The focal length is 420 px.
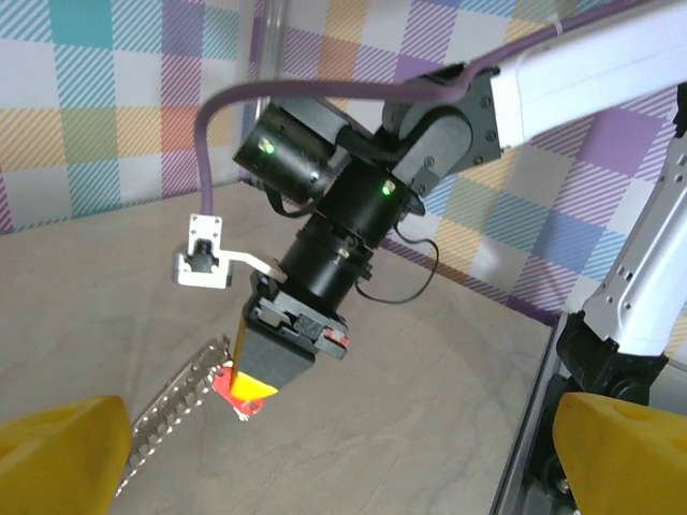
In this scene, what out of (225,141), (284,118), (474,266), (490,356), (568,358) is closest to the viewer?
(284,118)

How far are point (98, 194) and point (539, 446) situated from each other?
2.501 ft

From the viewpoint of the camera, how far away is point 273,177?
0.28 metres

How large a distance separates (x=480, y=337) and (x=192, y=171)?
652mm

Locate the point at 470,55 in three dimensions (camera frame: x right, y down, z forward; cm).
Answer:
(22.9, -35.0, 71.9)

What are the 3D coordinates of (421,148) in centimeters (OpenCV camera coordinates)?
(5.3, -6.9, 26.4)

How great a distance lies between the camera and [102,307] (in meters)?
0.51

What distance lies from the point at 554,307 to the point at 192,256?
0.70m

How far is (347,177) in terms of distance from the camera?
11.79 inches

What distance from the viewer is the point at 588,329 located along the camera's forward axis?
16.73 inches

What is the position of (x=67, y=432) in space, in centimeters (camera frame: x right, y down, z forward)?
(-4.8, 3.1, 7.4)

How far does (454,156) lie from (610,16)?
140mm

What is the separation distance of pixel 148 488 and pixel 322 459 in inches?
5.87

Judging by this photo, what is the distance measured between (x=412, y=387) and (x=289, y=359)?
0.809ft

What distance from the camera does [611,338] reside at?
0.40 metres

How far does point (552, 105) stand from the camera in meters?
0.27

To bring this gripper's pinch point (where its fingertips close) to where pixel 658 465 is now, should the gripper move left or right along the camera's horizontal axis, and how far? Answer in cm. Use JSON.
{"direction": "right", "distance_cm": 4.9}

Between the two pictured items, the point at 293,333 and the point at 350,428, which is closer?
the point at 293,333

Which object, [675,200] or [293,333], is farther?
[675,200]

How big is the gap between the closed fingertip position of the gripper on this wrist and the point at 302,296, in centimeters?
20.4

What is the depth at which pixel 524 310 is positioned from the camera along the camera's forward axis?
796 mm

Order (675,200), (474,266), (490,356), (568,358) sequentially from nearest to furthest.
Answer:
(675,200) < (568,358) < (490,356) < (474,266)

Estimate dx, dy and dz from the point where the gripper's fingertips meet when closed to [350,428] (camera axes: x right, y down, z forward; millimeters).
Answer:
(13, 139, 339)

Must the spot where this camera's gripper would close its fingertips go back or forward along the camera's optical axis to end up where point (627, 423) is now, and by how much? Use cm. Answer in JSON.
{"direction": "back", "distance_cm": 1.8}

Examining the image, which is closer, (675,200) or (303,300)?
(303,300)

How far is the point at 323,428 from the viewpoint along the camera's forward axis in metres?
0.42

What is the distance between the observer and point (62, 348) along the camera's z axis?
442 mm
